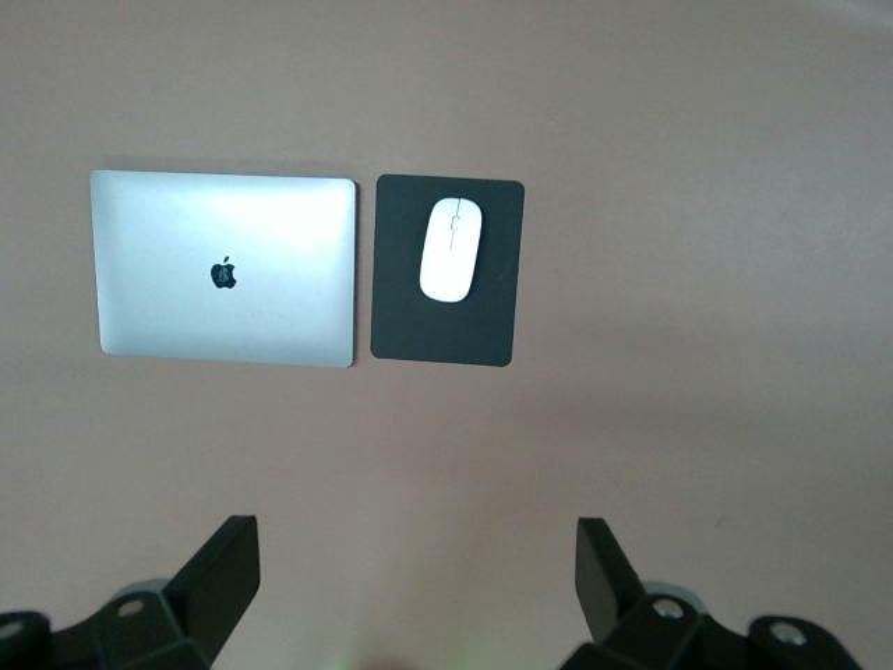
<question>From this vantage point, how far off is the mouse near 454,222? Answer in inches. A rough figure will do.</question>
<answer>23 in</answer>
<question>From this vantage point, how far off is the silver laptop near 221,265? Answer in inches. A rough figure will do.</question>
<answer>24 in</answer>
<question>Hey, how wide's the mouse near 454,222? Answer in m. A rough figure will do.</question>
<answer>0.06 m</answer>
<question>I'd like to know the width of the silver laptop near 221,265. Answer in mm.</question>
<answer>210 mm</answer>
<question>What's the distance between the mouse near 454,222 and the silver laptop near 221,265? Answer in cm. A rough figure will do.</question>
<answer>27 cm</answer>
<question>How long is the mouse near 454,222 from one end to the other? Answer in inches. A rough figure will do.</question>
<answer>4 in</answer>
